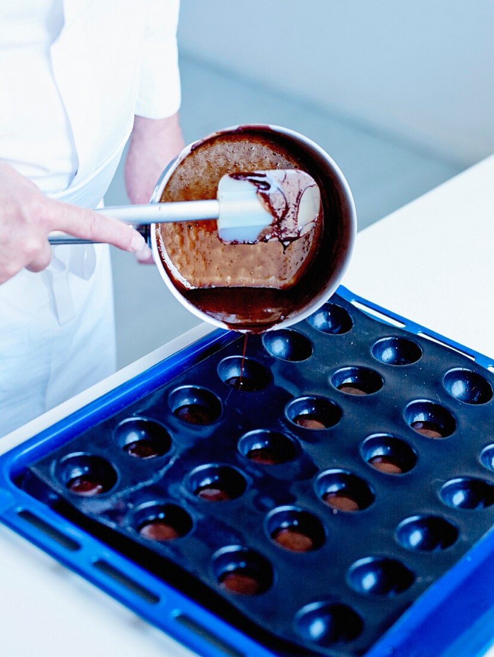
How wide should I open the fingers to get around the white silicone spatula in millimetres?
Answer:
59 mm.
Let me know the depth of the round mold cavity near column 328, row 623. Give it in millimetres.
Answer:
931 mm.
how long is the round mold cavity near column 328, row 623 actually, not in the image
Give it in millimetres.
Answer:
50 mm.
